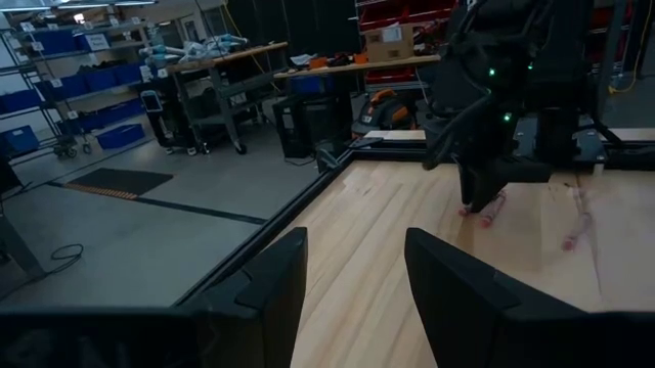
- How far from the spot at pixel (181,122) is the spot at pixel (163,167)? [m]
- 0.56m.
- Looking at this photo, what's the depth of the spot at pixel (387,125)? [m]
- 2.15m.
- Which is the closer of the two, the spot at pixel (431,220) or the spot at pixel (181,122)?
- The spot at pixel (431,220).
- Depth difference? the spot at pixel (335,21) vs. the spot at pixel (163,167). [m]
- 0.70m.
